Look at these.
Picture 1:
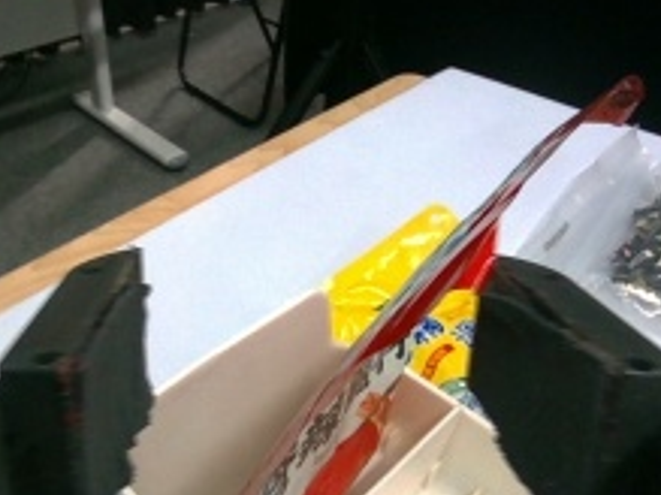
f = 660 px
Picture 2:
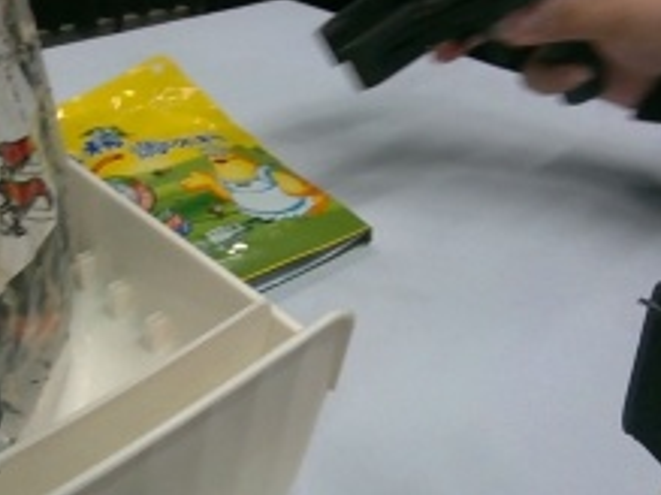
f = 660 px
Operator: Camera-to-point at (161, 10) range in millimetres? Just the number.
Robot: 2604
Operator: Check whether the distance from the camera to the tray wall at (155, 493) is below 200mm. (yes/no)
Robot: yes
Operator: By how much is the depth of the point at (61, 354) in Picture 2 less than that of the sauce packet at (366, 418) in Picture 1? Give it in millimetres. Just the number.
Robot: 47
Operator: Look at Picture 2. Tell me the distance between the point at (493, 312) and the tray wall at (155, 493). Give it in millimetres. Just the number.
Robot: 215
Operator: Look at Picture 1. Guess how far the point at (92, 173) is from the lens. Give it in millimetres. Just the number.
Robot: 1656
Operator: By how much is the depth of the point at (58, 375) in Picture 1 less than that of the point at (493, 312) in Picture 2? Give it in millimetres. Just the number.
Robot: 245
